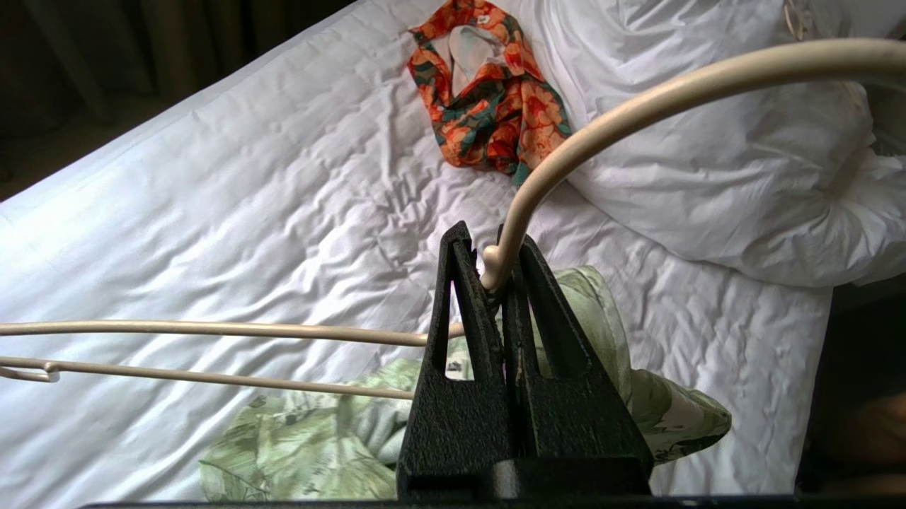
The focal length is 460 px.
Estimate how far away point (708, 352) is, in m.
0.766
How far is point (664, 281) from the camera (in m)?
0.818
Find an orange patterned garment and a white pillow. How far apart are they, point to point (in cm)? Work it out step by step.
Orange patterned garment: at (492, 101), depth ≈ 78.3 cm
White pillow: at (718, 182), depth ≈ 75.2 cm
Offset across the image ≈ 40.0 cm
Depth offset = 78.3 - 75.2 = 3.1 cm
Total distance = √(offset across the image² + depth offset²) = √(40.0² + 3.1²) = 40.1 cm
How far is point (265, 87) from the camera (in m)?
0.793
